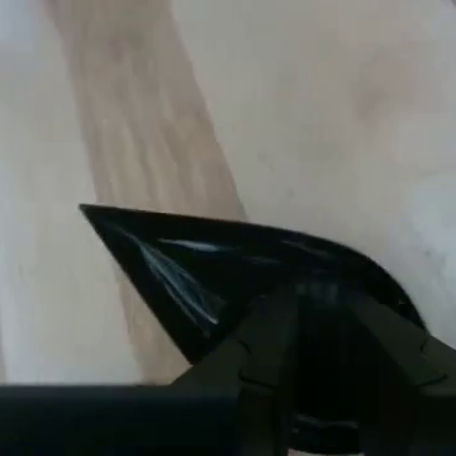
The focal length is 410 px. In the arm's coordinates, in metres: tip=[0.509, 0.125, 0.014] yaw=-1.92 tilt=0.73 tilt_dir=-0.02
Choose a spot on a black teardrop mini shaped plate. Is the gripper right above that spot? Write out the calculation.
Black teardrop mini shaped plate: pixel (199, 259)
Where the gripper would land: (319, 301)
Gap right in the picture ≈ -0.034 m
Gap up in the picture ≈ 0.013 m
Picture right, in the arm's axes = (cos(yaw), sin(yaw)) = (cos(-1.92), sin(-1.92)) = (-0.342, -0.940)
Picture up, in the arm's axes = (-sin(yaw), cos(yaw)) = (0.940, -0.342)
Move = gap right × picture right + gap up × picture up = -0.034 × (-0.342, -0.940) + 0.013 × (0.940, -0.342) = (0.024, 0.028) m
New position = tip + move = (0.509, 0.125) + (0.024, 0.028) = (0.533, 0.153) m
Length of the move = √(0.024² + 0.028²) = 0.037 m
Lined up (within 0.02 m)? 0.037 ≥ 0.02, so no
